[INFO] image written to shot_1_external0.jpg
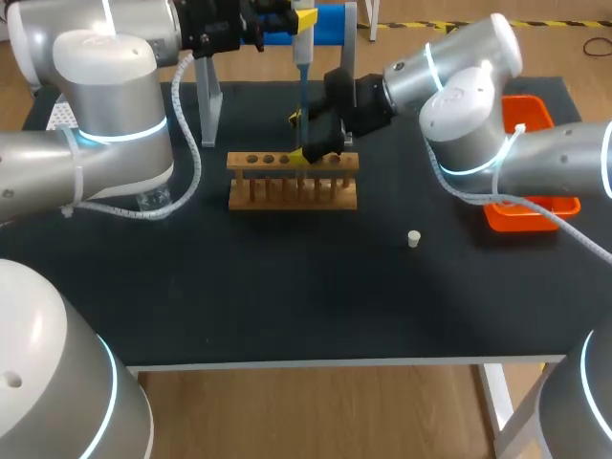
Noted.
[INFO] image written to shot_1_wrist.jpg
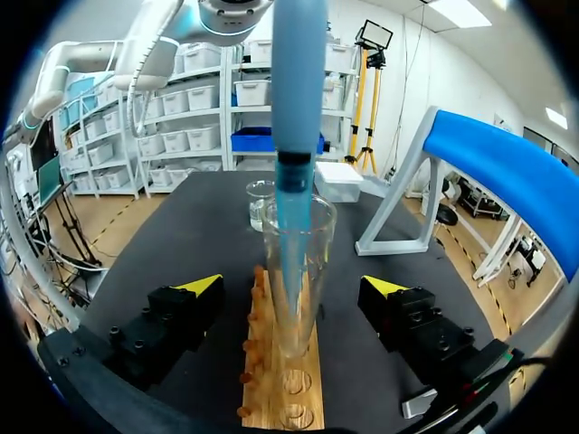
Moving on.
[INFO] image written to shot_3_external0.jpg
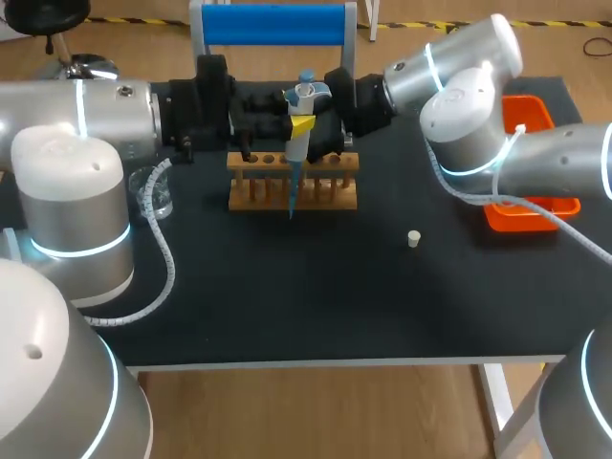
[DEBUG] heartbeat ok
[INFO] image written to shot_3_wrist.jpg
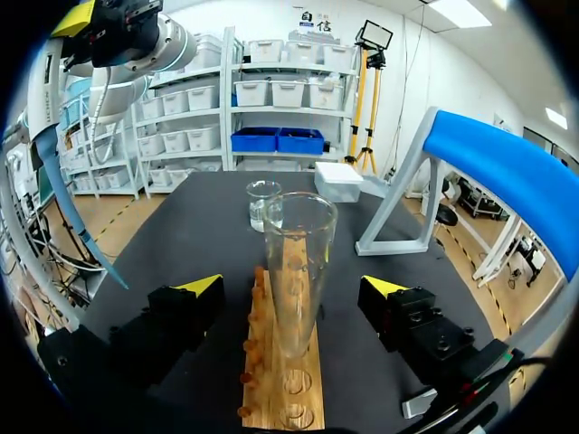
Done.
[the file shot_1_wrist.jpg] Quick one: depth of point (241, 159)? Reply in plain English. Measured from the camera, point (241, 159) is 6.6ft away.
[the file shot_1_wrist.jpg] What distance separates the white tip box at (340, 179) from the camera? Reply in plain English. The distance between the lens and the white tip box at (340, 179) is 1.5ft.
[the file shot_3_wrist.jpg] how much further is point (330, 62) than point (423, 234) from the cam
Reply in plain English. Taking point (423, 234) as the reference, point (330, 62) is farther away by 3.2ft.
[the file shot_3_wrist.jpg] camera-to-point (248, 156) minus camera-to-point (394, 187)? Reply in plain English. The depth offset of point (248, 156) relative to point (394, 187) is 6.0ft.
